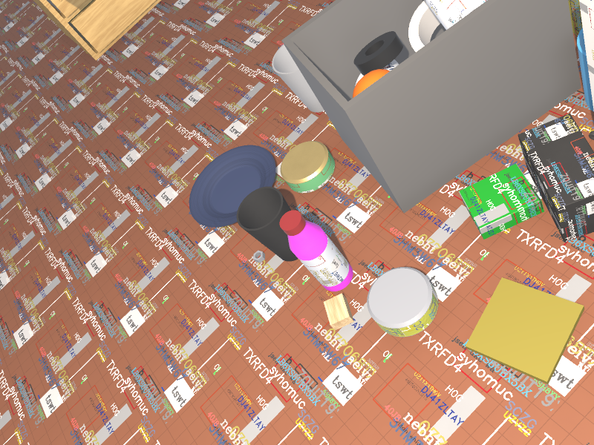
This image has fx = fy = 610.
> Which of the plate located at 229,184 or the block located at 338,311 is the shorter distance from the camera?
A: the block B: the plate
A
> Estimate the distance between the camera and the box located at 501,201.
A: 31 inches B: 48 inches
A
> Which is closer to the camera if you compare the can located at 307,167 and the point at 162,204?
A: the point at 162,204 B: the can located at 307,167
B
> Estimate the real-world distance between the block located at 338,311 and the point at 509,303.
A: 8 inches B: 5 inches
A
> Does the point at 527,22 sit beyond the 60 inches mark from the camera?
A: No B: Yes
A
